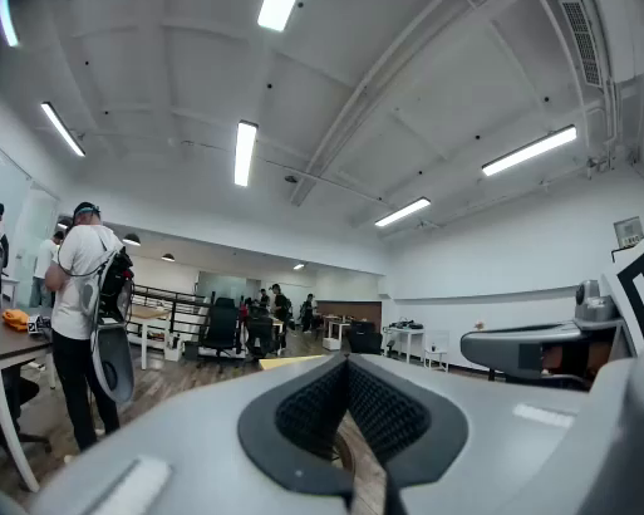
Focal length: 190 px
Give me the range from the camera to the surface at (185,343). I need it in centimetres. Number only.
279.0

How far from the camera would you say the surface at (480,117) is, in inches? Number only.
63.4

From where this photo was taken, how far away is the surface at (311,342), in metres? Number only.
5.688

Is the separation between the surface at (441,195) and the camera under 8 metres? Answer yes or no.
Yes.

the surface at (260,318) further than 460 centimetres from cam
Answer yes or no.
No.

